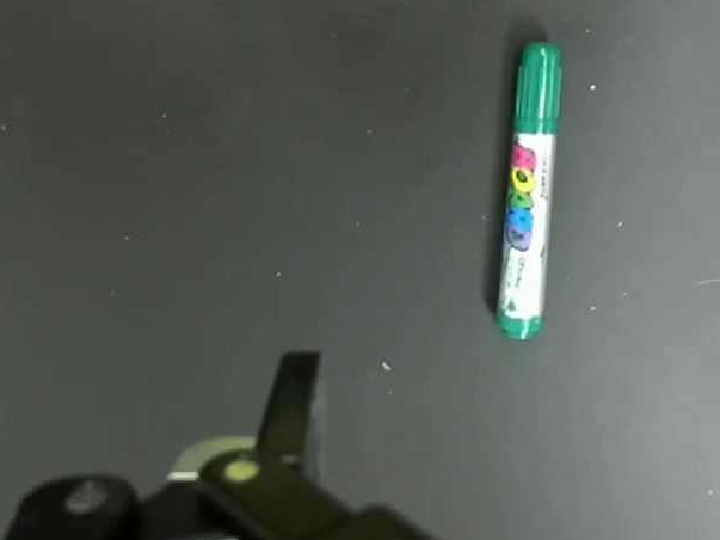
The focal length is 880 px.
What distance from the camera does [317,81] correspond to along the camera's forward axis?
0.349 m

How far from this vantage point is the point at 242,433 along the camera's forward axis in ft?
1.329

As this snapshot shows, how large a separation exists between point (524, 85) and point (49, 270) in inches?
8.41

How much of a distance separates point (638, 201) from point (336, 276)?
13.1 centimetres

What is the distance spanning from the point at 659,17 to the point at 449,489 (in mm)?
227

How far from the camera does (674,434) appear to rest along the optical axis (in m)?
0.395

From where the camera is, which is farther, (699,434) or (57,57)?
(699,434)

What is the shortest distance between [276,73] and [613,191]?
0.145 m

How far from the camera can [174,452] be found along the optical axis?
410mm

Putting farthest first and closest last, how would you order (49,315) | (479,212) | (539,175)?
(49,315)
(479,212)
(539,175)

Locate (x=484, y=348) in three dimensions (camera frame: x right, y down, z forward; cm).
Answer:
(5.5, 3.5, 38.5)

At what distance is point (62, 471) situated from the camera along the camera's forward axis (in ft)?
1.364

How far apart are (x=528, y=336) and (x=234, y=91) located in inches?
6.14

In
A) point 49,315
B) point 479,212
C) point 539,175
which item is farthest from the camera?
point 49,315

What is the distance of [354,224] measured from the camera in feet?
1.208

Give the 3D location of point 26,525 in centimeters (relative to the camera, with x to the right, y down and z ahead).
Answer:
(-3.9, 3.0, 10.4)

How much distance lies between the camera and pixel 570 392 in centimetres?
39.0

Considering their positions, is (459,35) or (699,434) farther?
(699,434)

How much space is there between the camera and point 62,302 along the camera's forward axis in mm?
386

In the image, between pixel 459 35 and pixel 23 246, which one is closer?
pixel 459 35

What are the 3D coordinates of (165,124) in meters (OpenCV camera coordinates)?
(-0.078, -0.058, 0.358)

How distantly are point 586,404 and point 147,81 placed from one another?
0.234m

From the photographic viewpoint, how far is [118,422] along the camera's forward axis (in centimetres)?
40.6
